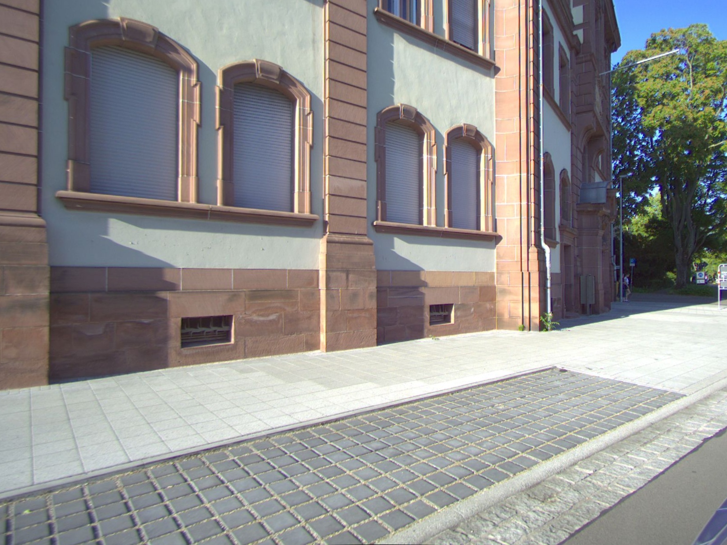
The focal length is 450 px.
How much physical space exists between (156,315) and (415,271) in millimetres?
5267

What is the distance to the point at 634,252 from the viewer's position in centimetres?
4118

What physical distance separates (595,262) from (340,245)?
1248cm

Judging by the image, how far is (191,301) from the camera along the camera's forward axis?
23.6 ft

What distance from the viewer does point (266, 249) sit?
8.00 metres

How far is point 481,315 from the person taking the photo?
1116 centimetres

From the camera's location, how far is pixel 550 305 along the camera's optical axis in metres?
12.9

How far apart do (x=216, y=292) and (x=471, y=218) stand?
22.1 feet

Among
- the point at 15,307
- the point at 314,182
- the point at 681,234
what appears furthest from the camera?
the point at 681,234

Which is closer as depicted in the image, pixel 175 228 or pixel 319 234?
pixel 175 228

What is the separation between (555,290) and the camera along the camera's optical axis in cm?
1365

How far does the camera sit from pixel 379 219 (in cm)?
930

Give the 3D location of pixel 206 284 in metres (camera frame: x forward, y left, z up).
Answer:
(7.38, 2.50, -0.19)

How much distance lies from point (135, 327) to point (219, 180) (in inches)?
100

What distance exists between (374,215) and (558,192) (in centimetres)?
809

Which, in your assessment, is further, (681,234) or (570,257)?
(681,234)

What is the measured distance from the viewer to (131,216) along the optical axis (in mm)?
6808

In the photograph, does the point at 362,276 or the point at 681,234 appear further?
the point at 681,234

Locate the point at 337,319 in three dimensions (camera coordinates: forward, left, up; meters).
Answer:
(8.50, 0.47, -0.86)

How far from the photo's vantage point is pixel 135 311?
6761 millimetres

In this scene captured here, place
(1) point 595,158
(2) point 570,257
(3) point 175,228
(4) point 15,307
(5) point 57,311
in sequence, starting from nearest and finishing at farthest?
(4) point 15,307 < (5) point 57,311 < (3) point 175,228 < (2) point 570,257 < (1) point 595,158

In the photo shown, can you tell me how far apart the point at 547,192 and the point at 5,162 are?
13.2 metres

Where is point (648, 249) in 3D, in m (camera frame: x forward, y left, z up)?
(43.83, -28.55, 2.25)
